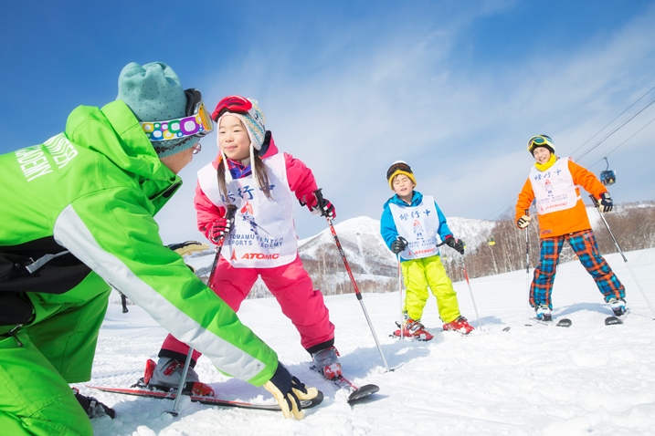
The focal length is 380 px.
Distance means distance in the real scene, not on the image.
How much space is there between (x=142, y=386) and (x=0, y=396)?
128cm

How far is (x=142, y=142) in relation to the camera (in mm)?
1604

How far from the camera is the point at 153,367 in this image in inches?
99.8

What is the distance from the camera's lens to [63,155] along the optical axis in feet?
4.81

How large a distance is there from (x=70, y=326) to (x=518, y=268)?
167 feet

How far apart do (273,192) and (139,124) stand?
1.46 metres

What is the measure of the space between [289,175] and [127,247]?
188 cm

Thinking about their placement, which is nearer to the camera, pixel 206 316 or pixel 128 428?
pixel 206 316

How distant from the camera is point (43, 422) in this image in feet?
4.33

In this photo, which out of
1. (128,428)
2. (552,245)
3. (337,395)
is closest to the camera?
(128,428)

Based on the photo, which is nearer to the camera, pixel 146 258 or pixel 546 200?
pixel 146 258

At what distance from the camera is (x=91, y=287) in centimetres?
183

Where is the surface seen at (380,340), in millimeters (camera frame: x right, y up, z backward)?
(645, -1496, -4652)

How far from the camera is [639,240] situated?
174ft

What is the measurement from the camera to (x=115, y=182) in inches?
57.2

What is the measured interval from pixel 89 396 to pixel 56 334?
60cm

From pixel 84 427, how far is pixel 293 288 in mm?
1562

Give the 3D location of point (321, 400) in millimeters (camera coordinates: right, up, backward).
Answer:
(-33, -958, -1999)

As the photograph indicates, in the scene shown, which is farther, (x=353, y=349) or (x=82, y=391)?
(x=353, y=349)

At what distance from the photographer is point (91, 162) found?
1.43m

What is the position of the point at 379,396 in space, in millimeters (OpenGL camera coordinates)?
(306, -1051, -2248)

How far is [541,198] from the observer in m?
5.08

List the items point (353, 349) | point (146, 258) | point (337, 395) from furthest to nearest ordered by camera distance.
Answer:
point (353, 349) > point (337, 395) > point (146, 258)
